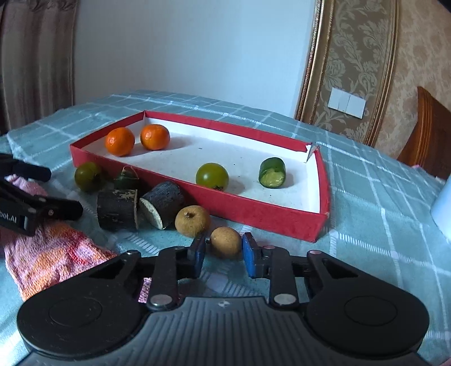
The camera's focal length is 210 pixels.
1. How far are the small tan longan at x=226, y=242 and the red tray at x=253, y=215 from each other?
About 5.7 centimeters
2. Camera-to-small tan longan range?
About 13.5 centimeters
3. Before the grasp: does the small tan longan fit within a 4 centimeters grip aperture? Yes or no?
Yes
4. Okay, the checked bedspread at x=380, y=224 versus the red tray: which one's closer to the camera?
The red tray
